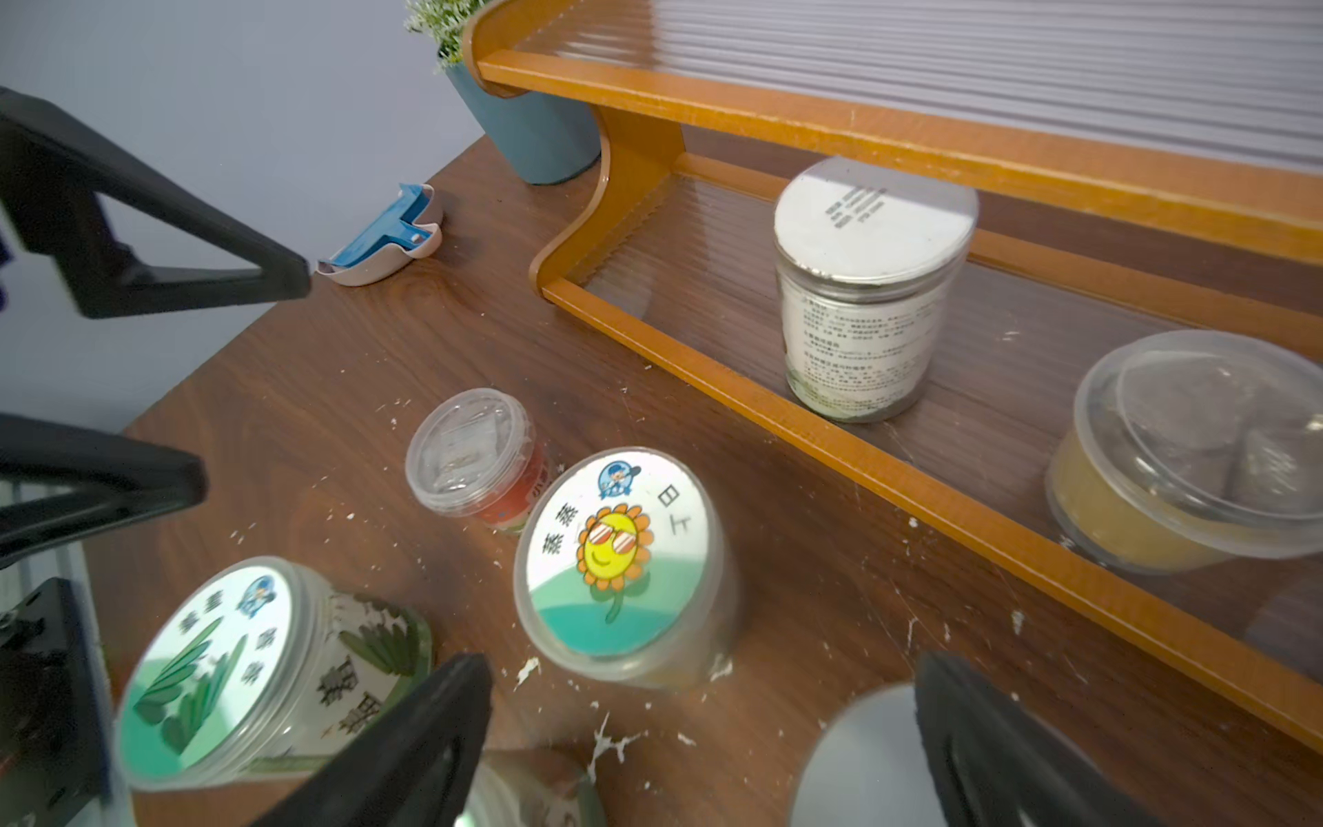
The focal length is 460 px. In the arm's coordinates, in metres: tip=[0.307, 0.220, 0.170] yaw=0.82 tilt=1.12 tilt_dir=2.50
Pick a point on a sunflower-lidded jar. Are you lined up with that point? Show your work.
Sunflower-lidded jar: at (627, 578)
Going straight down, the gripper lands at: (755, 742)
Error right in the image ≈ -0.036 m
Error up in the image ≈ 0.043 m
Image right, in the arm's axes = (cos(yaw), sin(yaw)) = (cos(0.82), sin(0.82)) = (0.682, 0.731)
Image up, in the arm's axes = (-sin(yaw), cos(yaw)) = (-0.731, 0.682)
Move = error right × image right + error up × image up = -0.036 × (0.682, 0.731) + 0.043 × (-0.731, 0.682) = (-0.056, 0.003) m
Target = tip + move = (0.307, 0.220) + (-0.056, 0.003) = (0.251, 0.223) m
Distance to move = √((-0.056)² + 0.003²) = 0.056 m
Lined up (within 0.02 m)? 0.056 ≥ 0.02, so no
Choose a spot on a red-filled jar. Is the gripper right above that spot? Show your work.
Red-filled jar: at (475, 463)
Going straight down, the gripper lands at: (755, 742)
Error right in the image ≈ -0.137 m
Error up in the image ≈ 0.117 m
Image right, in the arm's axes = (cos(yaw), sin(yaw)) = (cos(0.82), sin(0.82)) = (0.682, 0.731)
Image up, in the arm's axes = (-sin(yaw), cos(yaw)) = (-0.731, 0.682)
Move = error right × image right + error up × image up = -0.137 × (0.682, 0.731) + 0.117 × (-0.731, 0.682) = (-0.179, -0.020) m
Target = tip + move = (0.307, 0.220) + (-0.179, -0.020) = (0.128, 0.200) m
Distance to move = √((-0.179)² + (-0.020)²) = 0.180 m
Lined up (within 0.02 m)? 0.180 ≥ 0.02, so no
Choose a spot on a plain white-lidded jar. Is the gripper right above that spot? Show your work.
Plain white-lidded jar: at (875, 231)
Going straight down, the gripper lands at: (755, 742)
Error right in the image ≈ 0.076 m
Error up in the image ≈ 0.163 m
Image right, in the arm's axes = (cos(yaw), sin(yaw)) = (cos(0.82), sin(0.82)) = (0.682, 0.731)
Image up, in the arm's axes = (-sin(yaw), cos(yaw)) = (-0.731, 0.682)
Move = error right × image right + error up × image up = 0.076 × (0.682, 0.731) + 0.163 × (-0.731, 0.682) = (-0.067, 0.167) m
Target = tip + move = (0.307, 0.220) + (-0.067, 0.167) = (0.240, 0.387) m
Distance to move = √((-0.067)² + 0.167²) = 0.180 m
Lined up (within 0.02 m)? 0.180 ≥ 0.02, so no
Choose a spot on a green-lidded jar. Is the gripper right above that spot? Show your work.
Green-lidded jar: at (278, 661)
Going straight down, the gripper lands at: (755, 742)
Error right in the image ≈ -0.187 m
Error up in the image ≈ 0.021 m
Image right, in the arm's axes = (cos(yaw), sin(yaw)) = (cos(0.82), sin(0.82)) = (0.682, 0.731)
Image up, in the arm's axes = (-sin(yaw), cos(yaw)) = (-0.731, 0.682)
Move = error right × image right + error up × image up = -0.187 × (0.682, 0.731) + 0.021 × (-0.731, 0.682) = (-0.143, -0.122) m
Target = tip + move = (0.307, 0.220) + (-0.143, -0.122) = (0.164, 0.098) m
Distance to move = √((-0.143)² + (-0.122)²) = 0.188 m
Lined up (within 0.02 m)? 0.188 ≥ 0.02, so no
